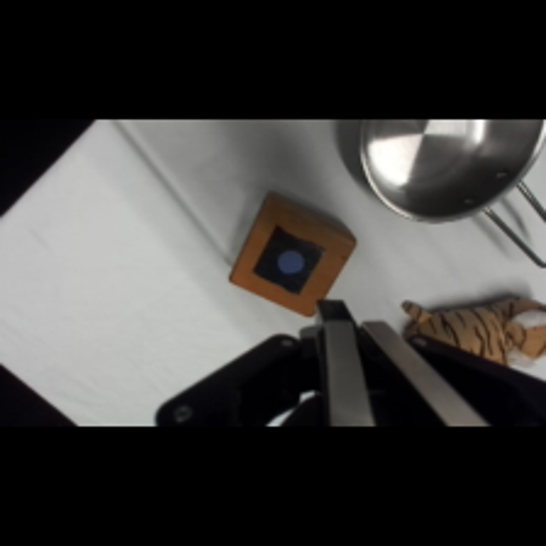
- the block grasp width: 9cm
